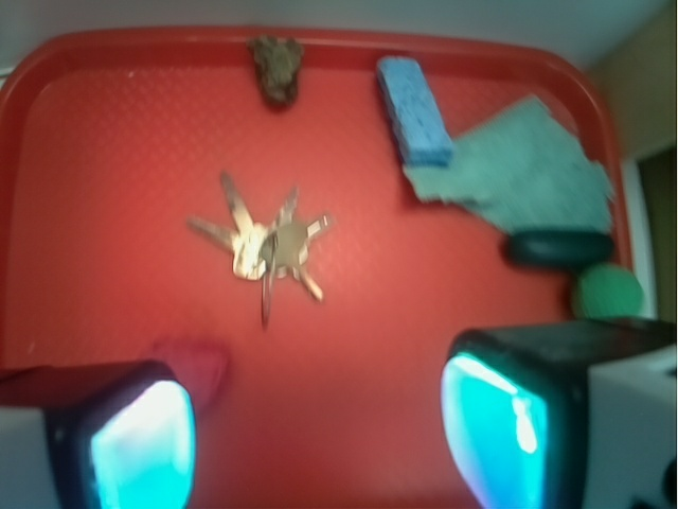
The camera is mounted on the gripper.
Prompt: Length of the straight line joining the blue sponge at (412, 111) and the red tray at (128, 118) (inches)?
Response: 6.9 inches

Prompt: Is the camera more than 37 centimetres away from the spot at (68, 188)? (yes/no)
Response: no

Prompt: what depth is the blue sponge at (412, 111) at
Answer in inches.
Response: 8.0 inches

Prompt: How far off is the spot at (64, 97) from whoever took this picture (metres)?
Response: 0.210 metres

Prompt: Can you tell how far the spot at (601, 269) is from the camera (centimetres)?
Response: 19.3 centimetres

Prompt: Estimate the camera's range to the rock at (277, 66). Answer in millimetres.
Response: 205 millimetres

